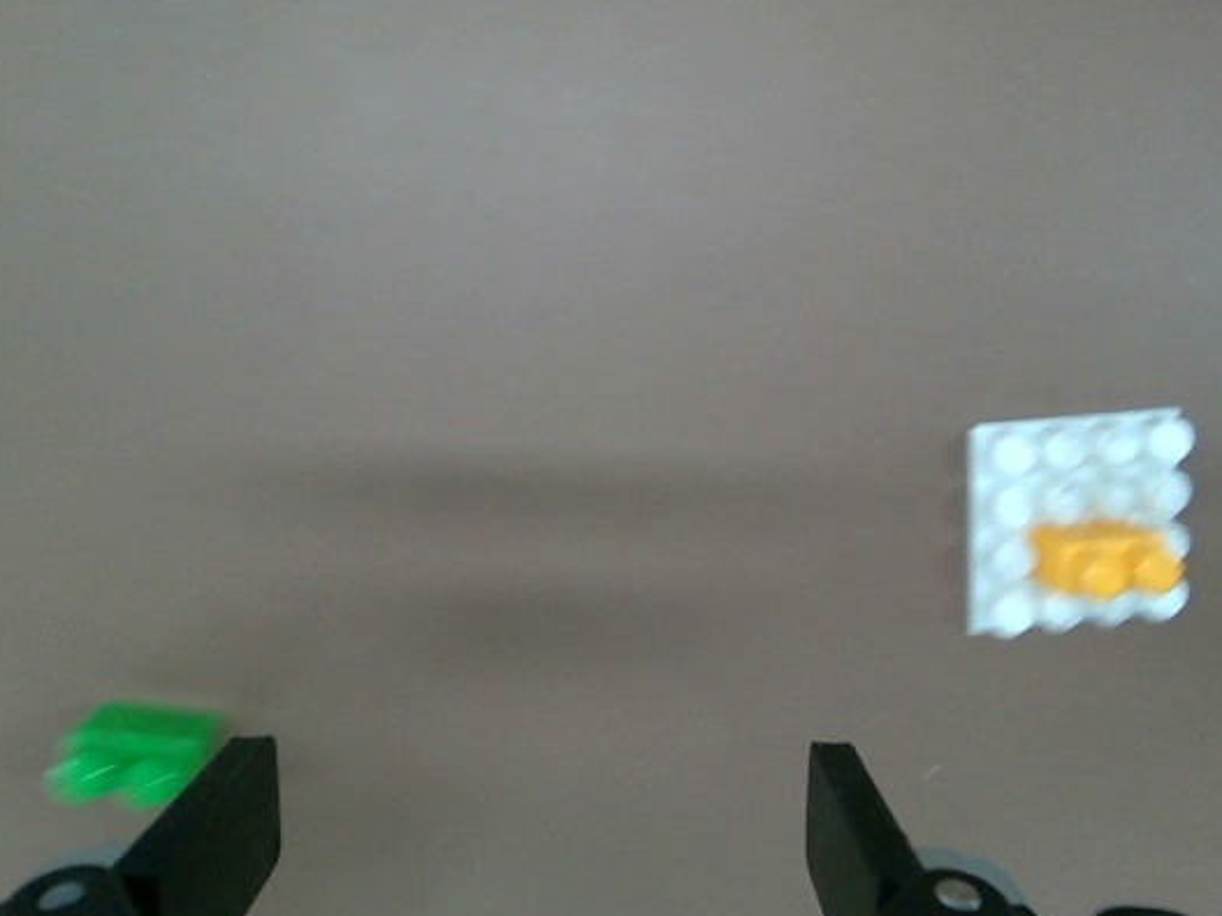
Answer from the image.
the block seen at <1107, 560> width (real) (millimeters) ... 48
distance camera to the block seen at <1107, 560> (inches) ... 20.2
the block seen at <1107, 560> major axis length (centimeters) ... 7.8
